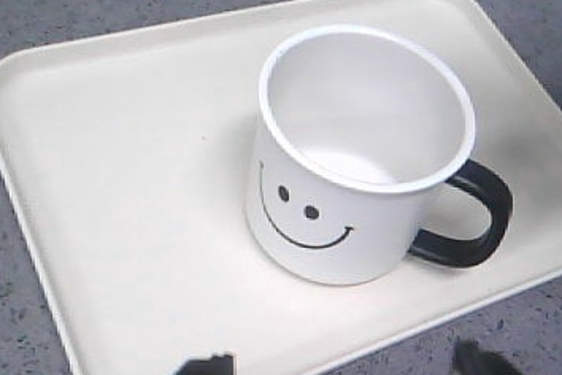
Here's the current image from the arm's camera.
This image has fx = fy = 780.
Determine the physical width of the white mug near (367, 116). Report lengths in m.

0.091 meters

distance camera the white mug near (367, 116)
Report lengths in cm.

38.0 centimeters

